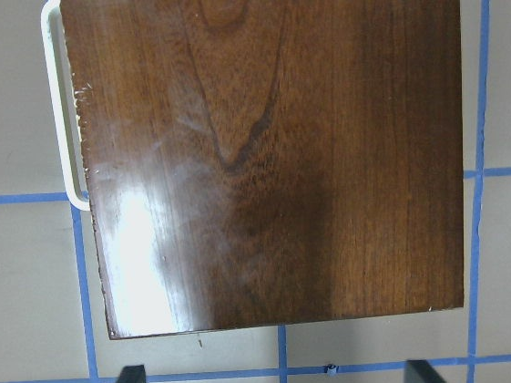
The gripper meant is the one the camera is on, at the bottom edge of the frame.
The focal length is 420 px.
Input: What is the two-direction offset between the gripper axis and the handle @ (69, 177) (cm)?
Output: 15.2 cm left, then 7.1 cm up.
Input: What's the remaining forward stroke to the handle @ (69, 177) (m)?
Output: 0.192 m.
